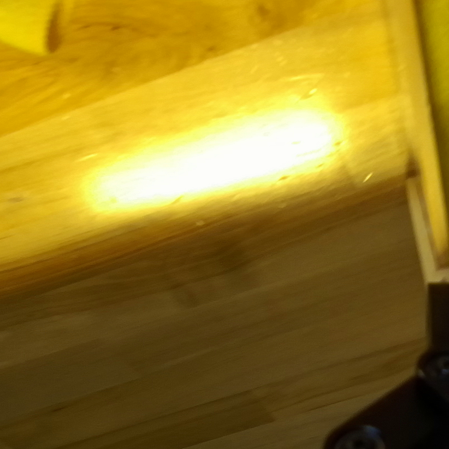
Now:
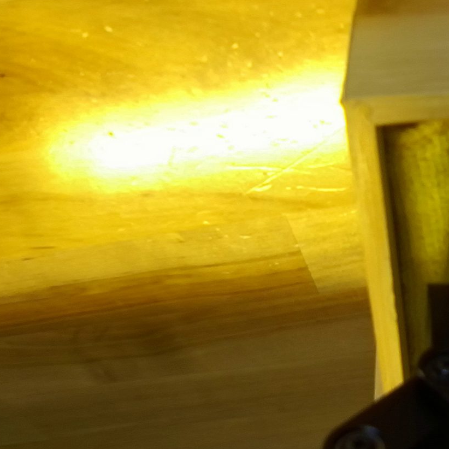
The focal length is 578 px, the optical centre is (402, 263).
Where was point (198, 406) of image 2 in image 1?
[265, 321]
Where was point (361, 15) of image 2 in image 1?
out of view
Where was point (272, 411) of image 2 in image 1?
[327, 317]
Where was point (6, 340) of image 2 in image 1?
[108, 274]
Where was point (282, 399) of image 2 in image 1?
[334, 302]
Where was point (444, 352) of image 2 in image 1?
on the gripper
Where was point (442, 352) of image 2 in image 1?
on the gripper
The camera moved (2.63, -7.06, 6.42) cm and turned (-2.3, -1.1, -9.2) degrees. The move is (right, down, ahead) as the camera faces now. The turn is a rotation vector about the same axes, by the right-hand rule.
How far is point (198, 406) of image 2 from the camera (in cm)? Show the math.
Same point in image 1: (265, 321)
Lens distortion: small
Corrected for the turn = (265, 321) rotated by (2.3, 1.1, 9.2) degrees = (271, 276)
Shift in y = 276 - 406 = -130 px
Pixels from centre = 276 - 263 = 13 px
Depth = (focal length * move down - pixels from centre * move ahead) / shift = (578 * (-7.06) - 13 * 6.42) / (-130) = (-4080.68 - 83.46) / (-130) = -4164.14 / (-130) = 32.0 cm
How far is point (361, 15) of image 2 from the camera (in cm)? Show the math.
Same point in image 1: out of view, so can't triangulate
Depth ~ 13.3 cm
